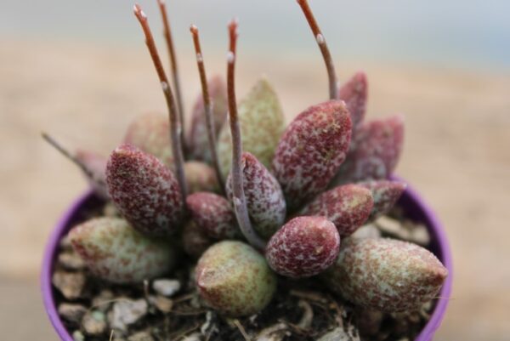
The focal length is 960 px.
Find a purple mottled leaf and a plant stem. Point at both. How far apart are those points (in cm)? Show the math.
Purple mottled leaf: pixel (312, 150), depth: about 17.8 cm
Plant stem: pixel (237, 149), depth: about 16.7 cm
Offset across the image: about 1.4 cm
Depth offset = 17.8 - 16.7 = 1.1 cm
Distance = sqrt(offset across the image^2 + depth offset^2) = sqrt(1.4^2 + 1.1^2) = 1.8 cm
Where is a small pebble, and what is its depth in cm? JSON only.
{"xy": [127, 313], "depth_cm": 19.3}
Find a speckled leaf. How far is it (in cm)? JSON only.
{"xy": [386, 274], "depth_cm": 17.2}
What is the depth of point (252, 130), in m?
0.195
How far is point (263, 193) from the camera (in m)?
0.177
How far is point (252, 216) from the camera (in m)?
0.182
